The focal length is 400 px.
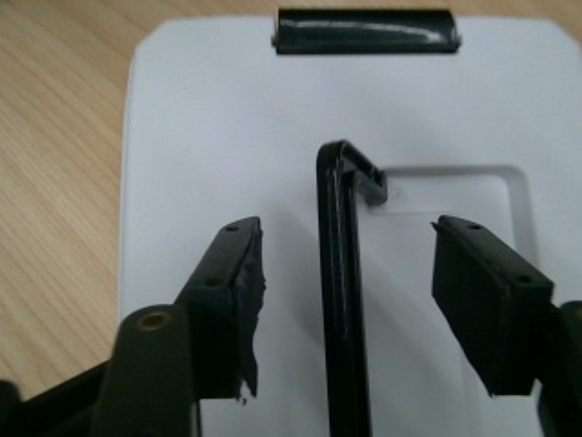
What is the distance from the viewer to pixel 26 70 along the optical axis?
170 mm

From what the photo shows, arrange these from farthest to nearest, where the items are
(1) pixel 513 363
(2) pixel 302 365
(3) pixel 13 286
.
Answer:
(3) pixel 13 286 > (2) pixel 302 365 > (1) pixel 513 363

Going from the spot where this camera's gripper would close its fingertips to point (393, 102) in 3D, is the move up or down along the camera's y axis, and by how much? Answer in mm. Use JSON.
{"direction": "up", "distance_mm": 50}

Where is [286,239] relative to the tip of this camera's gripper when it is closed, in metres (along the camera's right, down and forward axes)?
(-0.017, 0.001, 0.022)

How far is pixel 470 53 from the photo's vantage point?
0.148 metres

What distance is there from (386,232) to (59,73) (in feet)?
0.488

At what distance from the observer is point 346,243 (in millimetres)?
79

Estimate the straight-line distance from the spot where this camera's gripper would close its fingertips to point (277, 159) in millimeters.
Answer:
47

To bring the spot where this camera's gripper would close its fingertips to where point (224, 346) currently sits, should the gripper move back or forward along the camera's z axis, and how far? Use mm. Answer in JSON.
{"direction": "back", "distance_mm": 41}

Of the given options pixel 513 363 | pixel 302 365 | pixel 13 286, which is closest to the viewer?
pixel 513 363

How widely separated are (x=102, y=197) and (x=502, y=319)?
0.487 feet

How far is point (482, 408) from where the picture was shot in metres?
0.118

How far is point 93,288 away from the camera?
15.6 centimetres

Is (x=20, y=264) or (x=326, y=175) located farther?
(x=20, y=264)

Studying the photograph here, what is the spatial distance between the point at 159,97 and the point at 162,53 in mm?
17

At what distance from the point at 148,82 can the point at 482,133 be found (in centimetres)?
12.6

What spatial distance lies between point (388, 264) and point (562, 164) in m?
0.080

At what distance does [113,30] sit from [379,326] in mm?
163

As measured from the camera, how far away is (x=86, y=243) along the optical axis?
15.8 cm

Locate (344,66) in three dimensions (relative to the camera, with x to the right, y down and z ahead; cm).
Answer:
(2.0, -5.7, 14.8)

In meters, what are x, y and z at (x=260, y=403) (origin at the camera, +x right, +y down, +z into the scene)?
(-0.010, 0.061, 0.130)

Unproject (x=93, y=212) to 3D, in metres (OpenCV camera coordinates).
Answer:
(-0.077, -0.002, 0.160)

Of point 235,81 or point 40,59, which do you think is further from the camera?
point 40,59

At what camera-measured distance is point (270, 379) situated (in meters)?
0.131

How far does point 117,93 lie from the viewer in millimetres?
168

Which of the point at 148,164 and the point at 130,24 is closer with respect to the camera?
the point at 148,164

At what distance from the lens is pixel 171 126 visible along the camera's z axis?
0.478 ft
